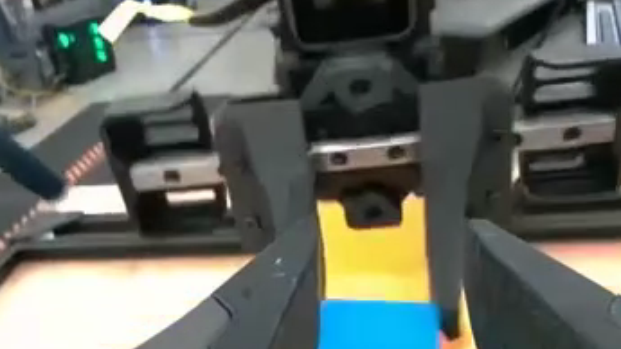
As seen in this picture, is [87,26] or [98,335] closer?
[98,335]

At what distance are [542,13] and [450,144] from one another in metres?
0.899

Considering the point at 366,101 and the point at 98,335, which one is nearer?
the point at 366,101

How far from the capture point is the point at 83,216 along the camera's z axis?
2.211ft

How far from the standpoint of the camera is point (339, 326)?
133mm

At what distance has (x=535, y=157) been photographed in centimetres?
21.3

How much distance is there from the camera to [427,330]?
130 mm

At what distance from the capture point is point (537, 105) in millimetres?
202

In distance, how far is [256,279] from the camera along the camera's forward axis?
0.264ft

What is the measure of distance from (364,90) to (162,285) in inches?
16.81

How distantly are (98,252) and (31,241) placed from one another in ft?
0.264

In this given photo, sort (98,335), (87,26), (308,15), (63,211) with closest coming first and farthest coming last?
1. (308,15)
2. (98,335)
3. (63,211)
4. (87,26)

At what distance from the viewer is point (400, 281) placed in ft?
1.683

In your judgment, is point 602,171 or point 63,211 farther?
point 63,211

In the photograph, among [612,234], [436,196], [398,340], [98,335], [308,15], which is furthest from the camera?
[612,234]

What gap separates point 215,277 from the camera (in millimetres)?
573

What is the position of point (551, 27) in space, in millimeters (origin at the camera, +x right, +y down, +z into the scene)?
(425, -258, 1000)

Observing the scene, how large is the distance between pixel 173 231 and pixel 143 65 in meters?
4.397

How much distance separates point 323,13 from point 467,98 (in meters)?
0.056

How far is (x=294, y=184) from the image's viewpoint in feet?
0.548

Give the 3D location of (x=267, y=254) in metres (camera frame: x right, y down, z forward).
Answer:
(-0.007, 0.012, 0.090)

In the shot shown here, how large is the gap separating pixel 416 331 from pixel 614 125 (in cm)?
11.3

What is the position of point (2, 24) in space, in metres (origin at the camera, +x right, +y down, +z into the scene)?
(-1.940, -0.951, 3.701)
